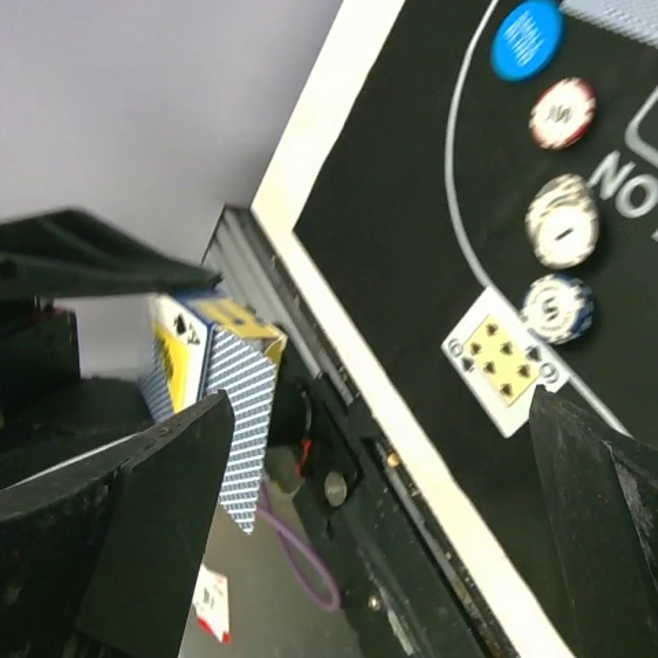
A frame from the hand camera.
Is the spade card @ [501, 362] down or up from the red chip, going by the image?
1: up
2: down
2
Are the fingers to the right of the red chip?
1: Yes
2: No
2
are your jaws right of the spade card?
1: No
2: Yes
1
